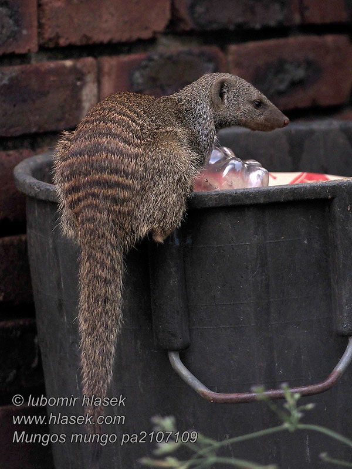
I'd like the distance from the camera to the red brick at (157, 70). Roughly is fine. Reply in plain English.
About 1.7m from the camera.

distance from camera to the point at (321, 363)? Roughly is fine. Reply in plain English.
The point at (321, 363) sits about 1.3m away.

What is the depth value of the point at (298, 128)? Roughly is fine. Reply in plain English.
Around 1.7m.

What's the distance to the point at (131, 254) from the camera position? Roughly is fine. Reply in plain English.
1.3m, roughly.

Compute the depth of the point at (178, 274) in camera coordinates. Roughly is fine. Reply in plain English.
The depth is 1.2m.

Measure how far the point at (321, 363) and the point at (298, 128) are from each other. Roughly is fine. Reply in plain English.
My estimate is 0.5m.

